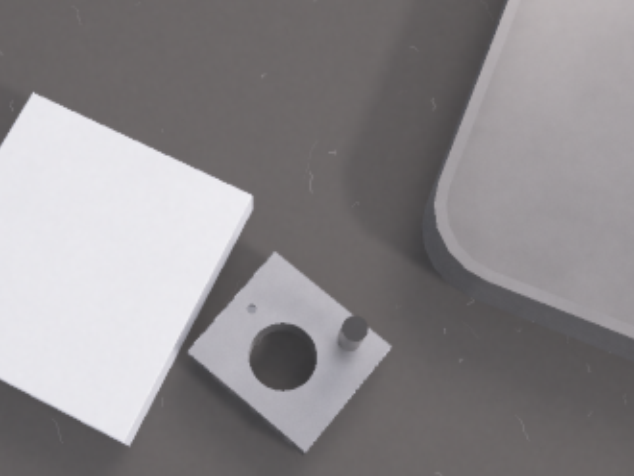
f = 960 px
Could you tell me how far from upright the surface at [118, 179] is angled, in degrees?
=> 90°.
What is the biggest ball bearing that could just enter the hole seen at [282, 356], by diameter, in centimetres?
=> 3.5 centimetres.
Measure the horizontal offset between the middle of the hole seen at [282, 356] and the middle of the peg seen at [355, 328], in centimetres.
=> 3.6 centimetres.
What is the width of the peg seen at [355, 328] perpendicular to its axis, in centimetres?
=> 1.3 centimetres.
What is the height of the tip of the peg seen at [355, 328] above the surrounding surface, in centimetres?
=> 3.0 centimetres.
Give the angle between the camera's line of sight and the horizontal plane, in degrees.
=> 74°.
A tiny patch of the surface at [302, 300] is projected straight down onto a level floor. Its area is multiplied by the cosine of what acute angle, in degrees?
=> 0°.
